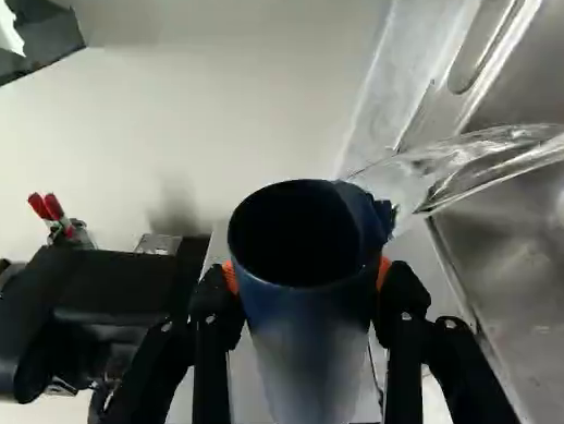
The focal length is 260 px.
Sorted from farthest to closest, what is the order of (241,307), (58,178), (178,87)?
(58,178), (178,87), (241,307)

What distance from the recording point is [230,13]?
36.6 centimetres

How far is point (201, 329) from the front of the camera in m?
0.121

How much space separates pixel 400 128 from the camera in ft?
1.431

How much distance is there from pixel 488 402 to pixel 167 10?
50.6cm

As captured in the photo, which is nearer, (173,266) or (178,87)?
(178,87)

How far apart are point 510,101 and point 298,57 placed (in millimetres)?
292

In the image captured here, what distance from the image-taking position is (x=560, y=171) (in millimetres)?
310

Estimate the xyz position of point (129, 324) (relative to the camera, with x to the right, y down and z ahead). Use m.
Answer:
(-0.250, 0.185, 0.456)

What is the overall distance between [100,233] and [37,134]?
28.8 cm

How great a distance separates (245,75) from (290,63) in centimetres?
7.5

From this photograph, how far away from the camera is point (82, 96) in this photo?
1.530ft

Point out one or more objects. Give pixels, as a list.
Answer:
- dark blue cup [313, 342]

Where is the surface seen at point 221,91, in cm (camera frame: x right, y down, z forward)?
(-10.1, -20.4, 44.5)

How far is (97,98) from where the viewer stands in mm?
467

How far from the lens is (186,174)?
57.8cm

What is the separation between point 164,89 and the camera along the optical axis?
45.0 cm

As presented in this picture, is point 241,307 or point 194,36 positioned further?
point 194,36
